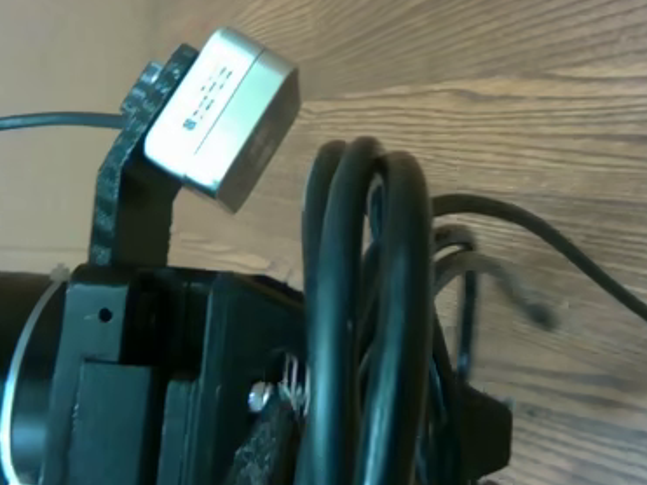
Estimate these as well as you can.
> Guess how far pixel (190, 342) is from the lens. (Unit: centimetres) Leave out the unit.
13.8
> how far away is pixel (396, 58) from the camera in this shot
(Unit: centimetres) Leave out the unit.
43.8
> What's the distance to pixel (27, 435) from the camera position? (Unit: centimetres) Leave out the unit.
13.4
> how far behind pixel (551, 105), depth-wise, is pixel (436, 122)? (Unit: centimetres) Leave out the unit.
7.5
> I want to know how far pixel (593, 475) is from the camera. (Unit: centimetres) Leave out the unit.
29.6
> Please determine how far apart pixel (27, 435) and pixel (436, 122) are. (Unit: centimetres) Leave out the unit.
33.1
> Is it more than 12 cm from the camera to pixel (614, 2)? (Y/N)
Y
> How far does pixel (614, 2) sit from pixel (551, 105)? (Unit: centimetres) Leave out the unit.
6.2
